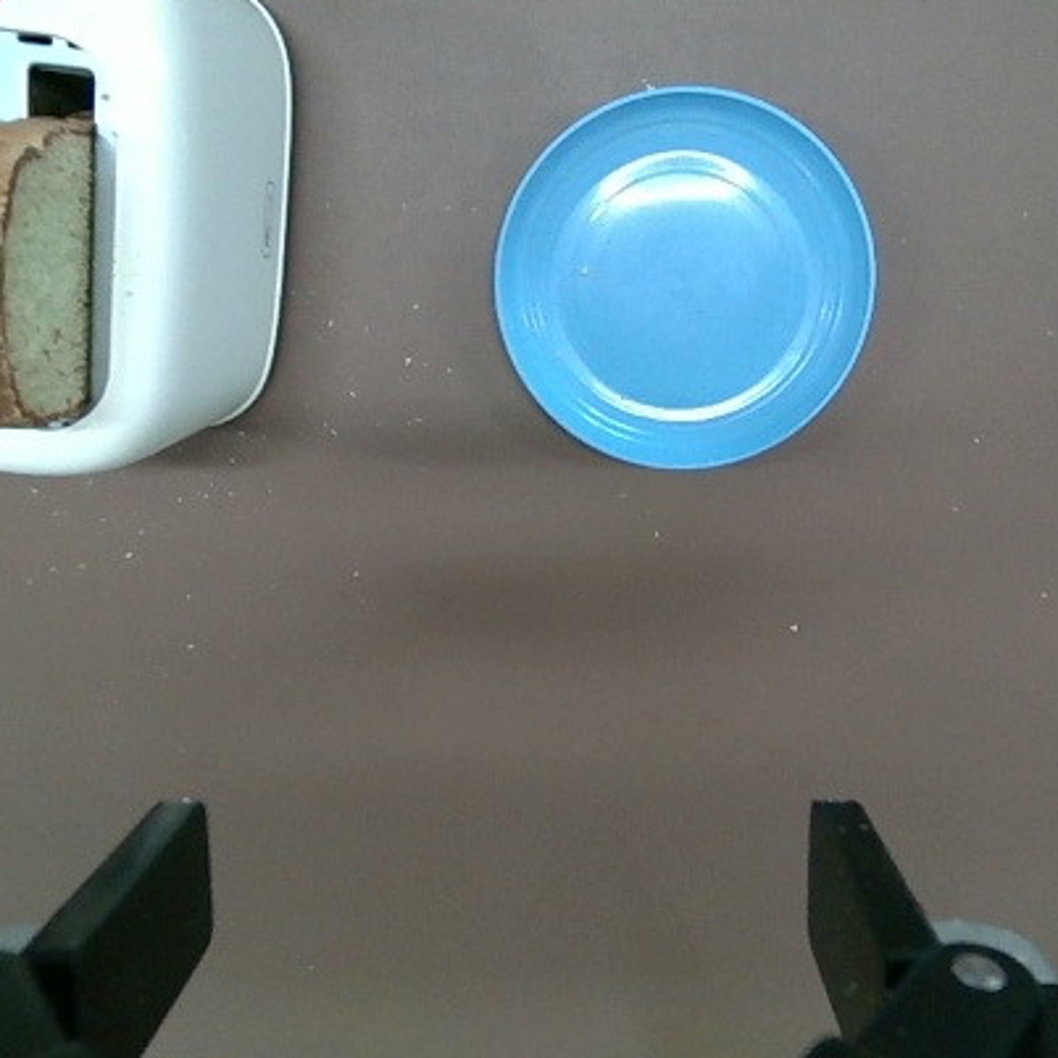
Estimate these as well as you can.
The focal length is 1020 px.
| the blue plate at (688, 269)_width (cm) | 20 |
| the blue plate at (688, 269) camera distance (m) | 0.55 |
